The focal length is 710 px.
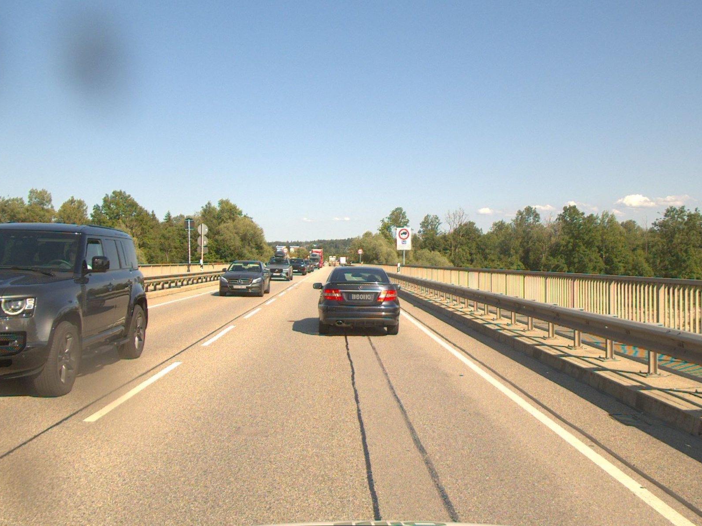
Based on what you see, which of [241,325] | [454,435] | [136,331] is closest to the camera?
[454,435]

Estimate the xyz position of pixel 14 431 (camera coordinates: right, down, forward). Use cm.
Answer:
(-292, 140, 616)

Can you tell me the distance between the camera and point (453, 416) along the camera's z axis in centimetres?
701

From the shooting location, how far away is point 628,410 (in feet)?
24.3

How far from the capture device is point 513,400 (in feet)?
25.5

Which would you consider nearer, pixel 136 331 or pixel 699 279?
pixel 699 279

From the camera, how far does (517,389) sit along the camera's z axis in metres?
8.43

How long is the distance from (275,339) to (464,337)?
12.7 ft

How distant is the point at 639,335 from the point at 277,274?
44.2 m

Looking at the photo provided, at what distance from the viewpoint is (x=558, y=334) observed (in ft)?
42.2

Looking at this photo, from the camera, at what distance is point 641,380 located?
8.15m

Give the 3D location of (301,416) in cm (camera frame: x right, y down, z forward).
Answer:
(-48, 143, 691)

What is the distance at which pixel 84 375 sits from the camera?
27.5ft

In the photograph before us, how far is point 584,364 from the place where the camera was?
9.47 metres

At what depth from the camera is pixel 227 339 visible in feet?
44.5

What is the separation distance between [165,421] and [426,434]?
2.42 m

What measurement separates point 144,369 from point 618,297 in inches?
318

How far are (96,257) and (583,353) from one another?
22.8ft

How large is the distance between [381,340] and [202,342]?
338cm

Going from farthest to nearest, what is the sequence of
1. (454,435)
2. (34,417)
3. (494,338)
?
(494,338)
(34,417)
(454,435)

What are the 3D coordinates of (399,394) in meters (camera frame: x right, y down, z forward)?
(0.56, 1.45, 8.18)

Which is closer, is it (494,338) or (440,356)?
(440,356)
